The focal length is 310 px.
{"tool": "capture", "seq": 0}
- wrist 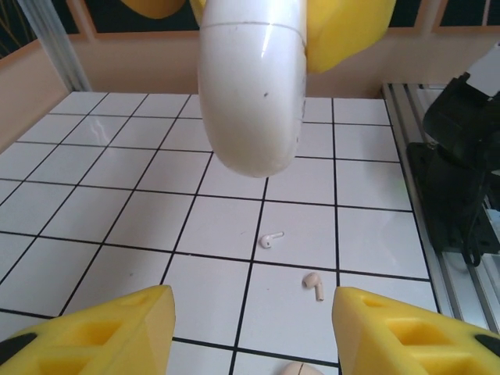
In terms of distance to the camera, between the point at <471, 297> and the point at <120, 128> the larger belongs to the point at <120, 128>.
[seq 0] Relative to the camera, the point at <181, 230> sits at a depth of 41 cm.
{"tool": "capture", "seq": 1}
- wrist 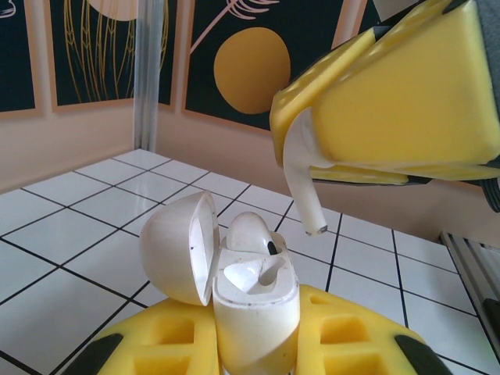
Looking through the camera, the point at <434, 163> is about 7 cm away.
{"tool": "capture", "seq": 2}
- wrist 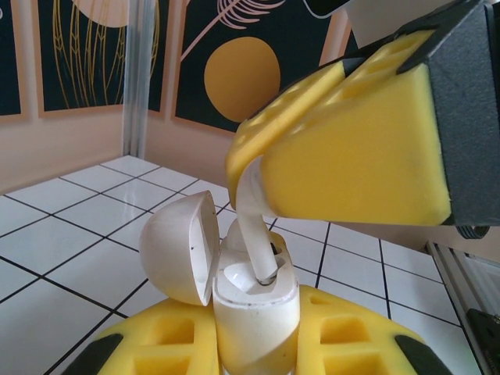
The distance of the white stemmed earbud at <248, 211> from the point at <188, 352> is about 3 cm.
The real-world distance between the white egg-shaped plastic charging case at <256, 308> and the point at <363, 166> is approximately 4 cm.
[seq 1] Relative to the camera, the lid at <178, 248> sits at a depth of 6 cm.
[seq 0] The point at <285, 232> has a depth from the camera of 40 cm.
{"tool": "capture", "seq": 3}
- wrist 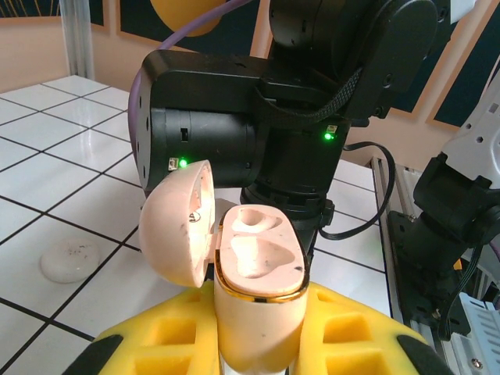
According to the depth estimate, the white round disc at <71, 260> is 28 cm from the camera.
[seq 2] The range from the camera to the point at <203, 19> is 66 cm.
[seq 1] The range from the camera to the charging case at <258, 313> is 6 cm.
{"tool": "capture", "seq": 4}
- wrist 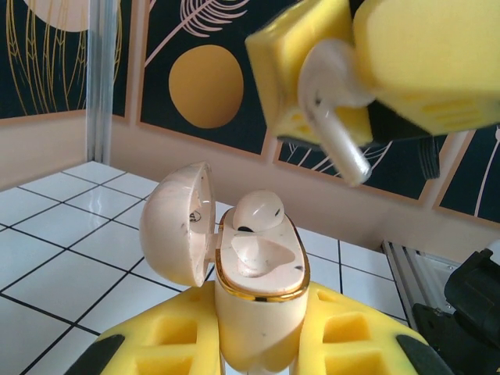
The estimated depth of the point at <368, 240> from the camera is 70 cm.
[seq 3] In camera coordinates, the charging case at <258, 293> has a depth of 6 cm.
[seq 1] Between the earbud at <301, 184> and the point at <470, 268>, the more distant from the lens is the point at <470, 268>.
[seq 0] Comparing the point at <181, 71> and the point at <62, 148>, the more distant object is the point at <181, 71>.
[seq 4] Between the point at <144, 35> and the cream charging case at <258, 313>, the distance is 76 cm.
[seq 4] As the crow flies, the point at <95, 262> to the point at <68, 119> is 41 cm.
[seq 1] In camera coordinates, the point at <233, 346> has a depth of 6 cm.
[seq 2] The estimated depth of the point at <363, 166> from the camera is 6 cm.
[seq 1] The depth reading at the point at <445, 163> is 7 cm.
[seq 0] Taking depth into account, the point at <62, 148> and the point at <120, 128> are 11 cm apart.
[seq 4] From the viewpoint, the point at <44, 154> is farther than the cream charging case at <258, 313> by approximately 59 cm.
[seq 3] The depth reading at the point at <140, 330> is 6 cm.
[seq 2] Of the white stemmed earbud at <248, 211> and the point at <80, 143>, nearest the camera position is the white stemmed earbud at <248, 211>.
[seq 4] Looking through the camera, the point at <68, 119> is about 69 cm away.
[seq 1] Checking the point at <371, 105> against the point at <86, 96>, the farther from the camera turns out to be the point at <86, 96>.
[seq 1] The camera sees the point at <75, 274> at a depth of 35 cm.
